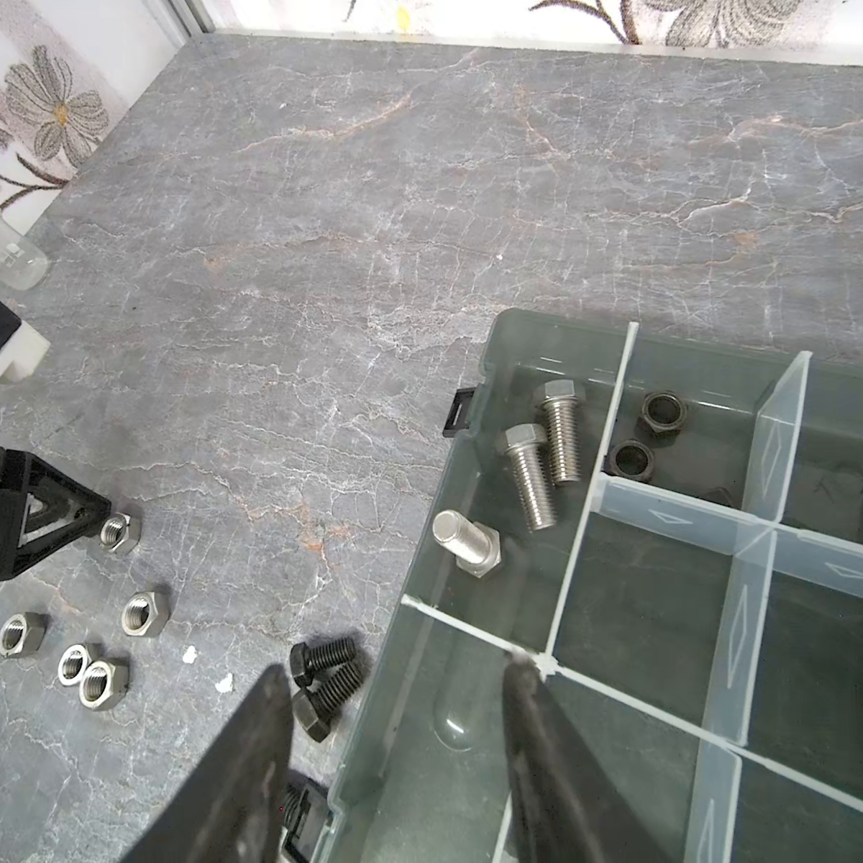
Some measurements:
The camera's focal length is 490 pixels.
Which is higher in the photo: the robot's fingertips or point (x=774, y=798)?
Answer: The robot's fingertips.
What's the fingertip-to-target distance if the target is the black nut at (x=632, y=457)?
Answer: ~20.2 centimeters.
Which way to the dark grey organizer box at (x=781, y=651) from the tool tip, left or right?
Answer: Right.
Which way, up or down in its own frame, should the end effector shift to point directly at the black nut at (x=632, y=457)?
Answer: Down.
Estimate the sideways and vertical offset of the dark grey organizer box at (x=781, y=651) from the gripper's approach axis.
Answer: 16.6 centimeters to the right, 8.7 centimeters down.
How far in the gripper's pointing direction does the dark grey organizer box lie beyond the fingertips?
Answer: ~8.2 centimeters.
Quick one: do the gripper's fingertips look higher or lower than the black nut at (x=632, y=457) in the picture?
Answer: Lower.
